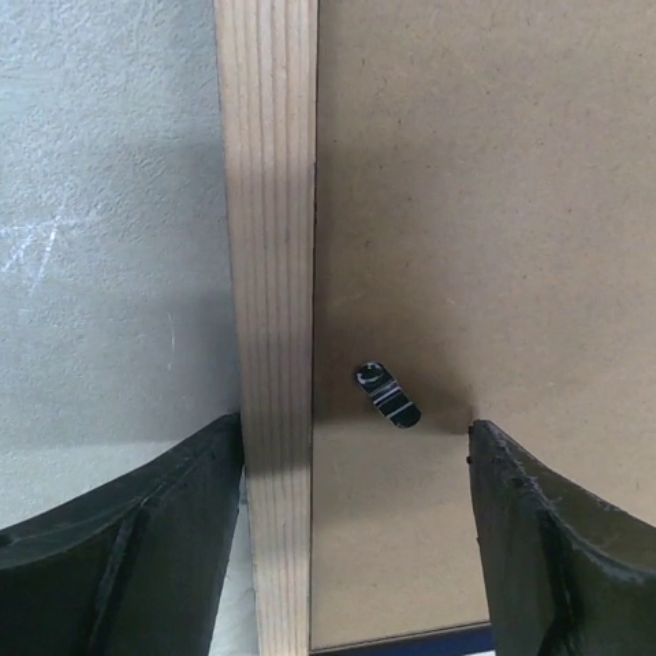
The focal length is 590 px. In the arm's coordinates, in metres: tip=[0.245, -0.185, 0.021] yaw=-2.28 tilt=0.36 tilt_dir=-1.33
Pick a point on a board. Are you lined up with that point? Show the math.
Board: pixel (621, 205)
Where the gripper would land: (354, 419)
Offset right in the image ≈ 0.062 m
Offset up in the image ≈ 0.053 m
Image right, in the arm's axes = (cos(yaw), sin(yaw)) = (cos(-2.28), sin(-2.28)) = (-0.651, -0.759)
Image up, in the arm's axes = (-sin(yaw), cos(yaw)) = (0.759, -0.651)
Move = offset right · image right + offset up · image up = 0.062 · (-0.651, -0.759) + 0.053 · (0.759, -0.651) = (0.000, -0.082) m
Target = tip + move = (0.245, -0.185) + (0.000, -0.082) = (0.245, -0.267) m
Length of the move = √(0.000² + (-0.082)²) = 0.082 m
Lined up (within 0.02 m)? 0.082 ≥ 0.02, so no
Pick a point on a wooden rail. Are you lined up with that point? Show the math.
Wooden rail: pixel (269, 205)
Where the gripper would land: (354, 419)
Offset right in the image ≈ -0.017 m
Offset up in the image ≈ 0.061 m
Image right, in the arm's axes = (cos(yaw), sin(yaw)) = (cos(-2.28), sin(-2.28)) = (-0.651, -0.759)
Image up, in the arm's axes = (-sin(yaw), cos(yaw)) = (0.759, -0.651)
Move = offset right · image right + offset up · image up = -0.017 · (-0.651, -0.759) + 0.061 · (0.759, -0.651) = (0.057, -0.027) m
Target = tip + move = (0.245, -0.185) + (0.057, -0.027) = (0.302, -0.212) m
Length of the move = √(0.057² + (-0.027)²) = 0.063 m
Lined up (within 0.02 m)? 0.063 ≥ 0.02, so no
